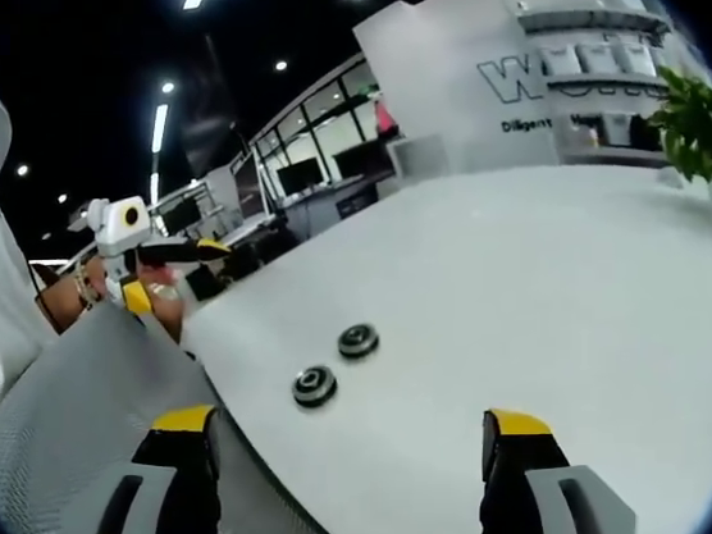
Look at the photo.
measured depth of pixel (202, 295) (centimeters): 361.2
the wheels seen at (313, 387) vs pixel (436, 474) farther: wheels seen at (313, 387)
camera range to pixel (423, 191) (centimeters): 99.7
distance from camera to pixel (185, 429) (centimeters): 7.8
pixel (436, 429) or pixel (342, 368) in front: pixel (436, 429)
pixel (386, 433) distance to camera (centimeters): 17.5
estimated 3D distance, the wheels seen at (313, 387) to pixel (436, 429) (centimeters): 11.3
